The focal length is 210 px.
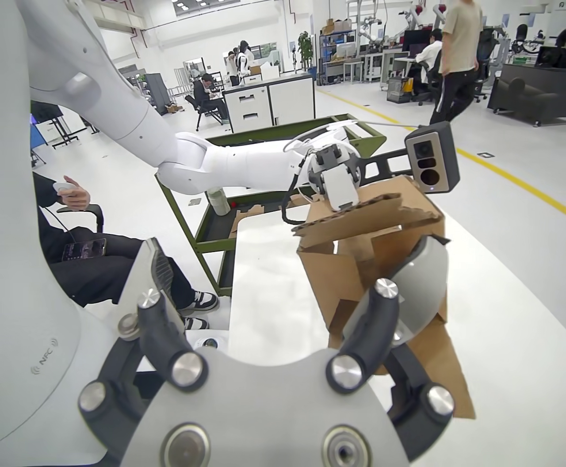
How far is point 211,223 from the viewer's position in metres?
1.00

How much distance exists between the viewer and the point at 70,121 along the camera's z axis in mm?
3996

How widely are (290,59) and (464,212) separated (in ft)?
19.10

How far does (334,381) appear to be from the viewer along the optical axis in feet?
0.18

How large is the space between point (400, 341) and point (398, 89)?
4.88m

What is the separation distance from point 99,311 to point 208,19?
6.45 meters

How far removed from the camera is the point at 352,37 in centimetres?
486.5

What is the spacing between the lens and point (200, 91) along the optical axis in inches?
149.07

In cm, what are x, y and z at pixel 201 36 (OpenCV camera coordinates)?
(-165.2, -461.4, 483.8)

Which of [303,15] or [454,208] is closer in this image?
[454,208]

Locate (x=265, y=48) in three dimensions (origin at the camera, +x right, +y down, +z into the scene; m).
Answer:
(-0.135, -4.544, 5.141)

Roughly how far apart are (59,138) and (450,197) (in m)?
6.15

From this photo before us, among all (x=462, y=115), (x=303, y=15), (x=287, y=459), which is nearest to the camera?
(x=287, y=459)

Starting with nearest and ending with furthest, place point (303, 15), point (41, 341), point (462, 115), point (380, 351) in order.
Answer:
point (380, 351) → point (41, 341) → point (462, 115) → point (303, 15)

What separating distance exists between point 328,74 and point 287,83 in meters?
4.85

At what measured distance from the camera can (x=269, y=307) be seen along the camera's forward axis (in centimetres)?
46.0

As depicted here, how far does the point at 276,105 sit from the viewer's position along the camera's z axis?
5.226 ft

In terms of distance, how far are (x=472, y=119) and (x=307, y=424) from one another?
4.17m

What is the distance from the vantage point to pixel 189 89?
16.814 feet

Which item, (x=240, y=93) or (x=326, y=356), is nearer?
(x=326, y=356)

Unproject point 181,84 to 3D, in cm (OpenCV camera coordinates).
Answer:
(-223.7, -363.5, 521.5)

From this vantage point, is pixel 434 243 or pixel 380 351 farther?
pixel 434 243

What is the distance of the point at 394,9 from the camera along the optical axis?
14.294 ft
